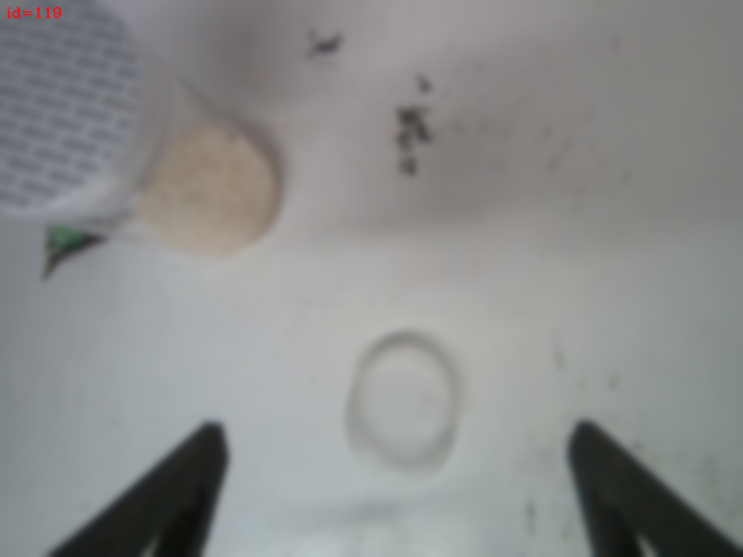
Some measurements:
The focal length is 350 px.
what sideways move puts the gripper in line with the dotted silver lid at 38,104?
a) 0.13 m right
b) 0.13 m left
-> b)
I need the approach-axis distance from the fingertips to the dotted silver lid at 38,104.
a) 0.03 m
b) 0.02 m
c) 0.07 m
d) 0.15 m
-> c)
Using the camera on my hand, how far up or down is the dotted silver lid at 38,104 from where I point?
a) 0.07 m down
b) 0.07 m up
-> b)
